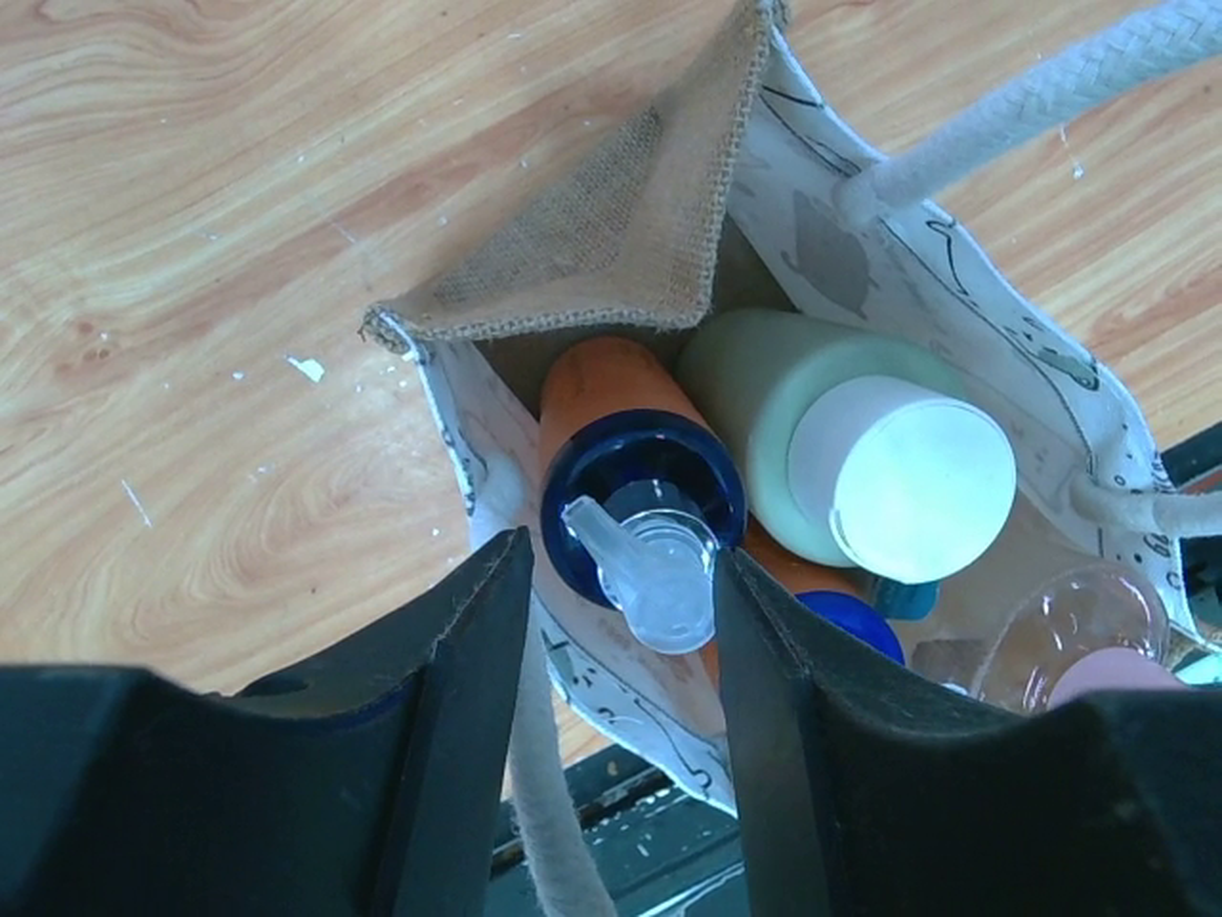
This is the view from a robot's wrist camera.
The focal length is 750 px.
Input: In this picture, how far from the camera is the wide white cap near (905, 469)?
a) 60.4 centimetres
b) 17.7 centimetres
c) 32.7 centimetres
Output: b) 17.7 centimetres
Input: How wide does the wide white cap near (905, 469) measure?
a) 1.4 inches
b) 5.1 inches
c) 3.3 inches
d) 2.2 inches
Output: d) 2.2 inches
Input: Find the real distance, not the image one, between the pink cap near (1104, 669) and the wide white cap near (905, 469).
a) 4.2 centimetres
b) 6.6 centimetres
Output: b) 6.6 centimetres
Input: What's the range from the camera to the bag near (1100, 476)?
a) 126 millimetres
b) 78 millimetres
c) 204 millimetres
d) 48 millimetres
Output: c) 204 millimetres
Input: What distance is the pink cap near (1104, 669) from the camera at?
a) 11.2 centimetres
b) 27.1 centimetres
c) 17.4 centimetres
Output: c) 17.4 centimetres
